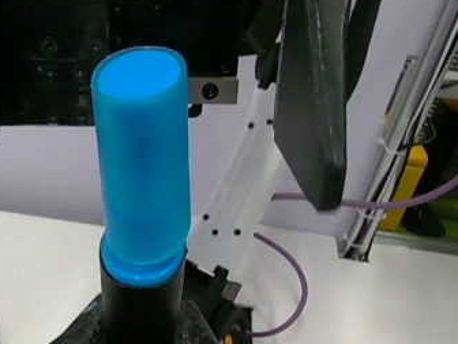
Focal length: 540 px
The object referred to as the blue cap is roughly 0.043 meters long.
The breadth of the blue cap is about 0.015 meters.
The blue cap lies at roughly 0.084 meters from the camera.
